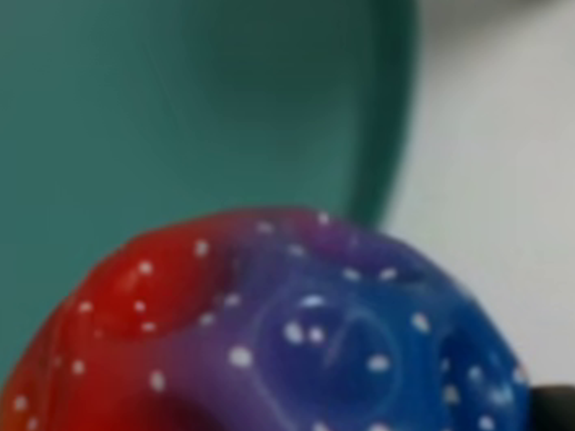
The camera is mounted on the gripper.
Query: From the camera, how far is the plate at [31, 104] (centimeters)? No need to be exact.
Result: approximately 22 centimetres
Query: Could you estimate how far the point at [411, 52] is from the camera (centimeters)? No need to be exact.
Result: approximately 23 centimetres
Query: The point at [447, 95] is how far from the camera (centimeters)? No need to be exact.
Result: approximately 23 centimetres
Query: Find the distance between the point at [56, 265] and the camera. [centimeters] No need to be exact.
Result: approximately 21 centimetres
